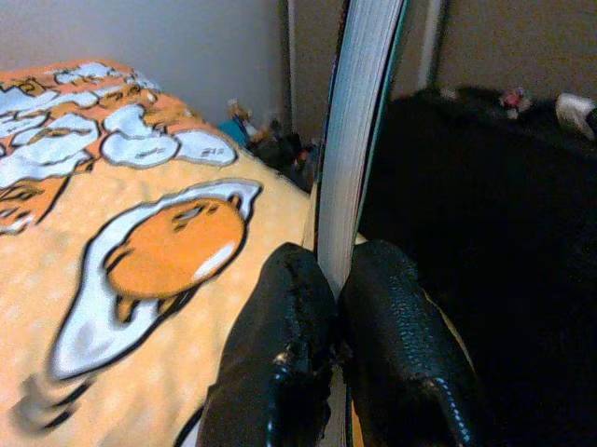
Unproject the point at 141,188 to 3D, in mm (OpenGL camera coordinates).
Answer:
(-185, 37, -447)

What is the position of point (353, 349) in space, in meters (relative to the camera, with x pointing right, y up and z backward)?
(0.010, -0.024, -0.070)

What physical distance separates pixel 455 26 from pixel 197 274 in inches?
35.27

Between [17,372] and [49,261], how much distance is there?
0.383 feet

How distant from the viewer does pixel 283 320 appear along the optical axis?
0.065m

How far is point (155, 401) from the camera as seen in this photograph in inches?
9.91

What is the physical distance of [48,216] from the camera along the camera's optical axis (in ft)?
1.353

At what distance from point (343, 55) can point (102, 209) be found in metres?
0.411

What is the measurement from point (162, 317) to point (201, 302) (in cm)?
3.1

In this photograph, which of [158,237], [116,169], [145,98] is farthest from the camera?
[145,98]

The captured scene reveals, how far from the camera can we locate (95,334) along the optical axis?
283 millimetres

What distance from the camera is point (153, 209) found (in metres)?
0.407

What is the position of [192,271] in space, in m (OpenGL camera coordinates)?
(-0.092, -0.045, -0.331)

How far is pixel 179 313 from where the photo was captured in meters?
0.298

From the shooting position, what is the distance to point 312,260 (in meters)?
0.085

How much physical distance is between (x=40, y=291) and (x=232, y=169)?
252 millimetres

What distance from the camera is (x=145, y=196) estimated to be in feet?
1.421

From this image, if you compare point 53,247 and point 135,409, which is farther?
point 53,247

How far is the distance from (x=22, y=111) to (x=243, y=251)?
0.719 m

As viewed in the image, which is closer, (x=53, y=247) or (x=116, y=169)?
(x=53, y=247)

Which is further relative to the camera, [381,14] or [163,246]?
[163,246]

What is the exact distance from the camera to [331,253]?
8.2 centimetres

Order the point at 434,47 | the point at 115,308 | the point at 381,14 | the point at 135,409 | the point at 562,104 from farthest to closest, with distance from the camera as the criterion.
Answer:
the point at 434,47, the point at 562,104, the point at 115,308, the point at 135,409, the point at 381,14
